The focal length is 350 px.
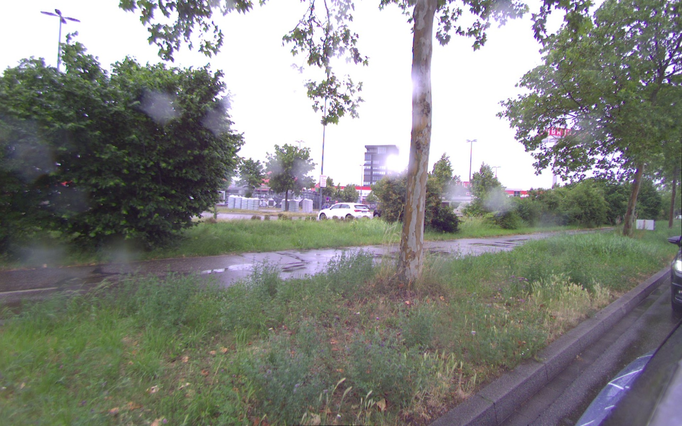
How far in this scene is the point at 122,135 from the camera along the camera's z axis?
8712 mm

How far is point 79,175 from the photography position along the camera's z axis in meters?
7.83

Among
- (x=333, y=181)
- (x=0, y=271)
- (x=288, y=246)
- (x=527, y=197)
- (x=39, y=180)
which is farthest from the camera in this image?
(x=333, y=181)

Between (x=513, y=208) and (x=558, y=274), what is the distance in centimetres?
1860

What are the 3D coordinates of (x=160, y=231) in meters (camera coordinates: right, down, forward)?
(-4.63, 0.58, 9.30)

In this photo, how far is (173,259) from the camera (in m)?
8.36

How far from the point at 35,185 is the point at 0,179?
107cm

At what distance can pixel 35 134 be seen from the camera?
7.54m

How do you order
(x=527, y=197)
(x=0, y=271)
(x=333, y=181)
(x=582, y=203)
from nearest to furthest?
(x=0, y=271) → (x=527, y=197) → (x=582, y=203) → (x=333, y=181)

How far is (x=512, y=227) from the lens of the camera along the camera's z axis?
75.2ft

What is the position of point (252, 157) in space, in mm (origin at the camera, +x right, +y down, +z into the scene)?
(-13843, -8081, 57920)

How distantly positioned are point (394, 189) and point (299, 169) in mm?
19649

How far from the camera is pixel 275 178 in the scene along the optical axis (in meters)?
37.2

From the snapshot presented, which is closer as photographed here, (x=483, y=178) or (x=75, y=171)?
(x=75, y=171)

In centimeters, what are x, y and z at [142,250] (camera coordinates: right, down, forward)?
(-480, 100, 875)

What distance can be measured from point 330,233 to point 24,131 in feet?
31.7

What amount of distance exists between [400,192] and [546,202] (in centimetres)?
1665

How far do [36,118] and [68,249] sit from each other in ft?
8.99

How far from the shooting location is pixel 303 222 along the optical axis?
16.8 metres

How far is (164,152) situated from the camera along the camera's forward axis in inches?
340

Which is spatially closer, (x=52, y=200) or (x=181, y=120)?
(x=181, y=120)

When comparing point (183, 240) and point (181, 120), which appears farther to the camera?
point (183, 240)

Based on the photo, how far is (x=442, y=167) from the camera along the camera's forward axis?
32.9 meters
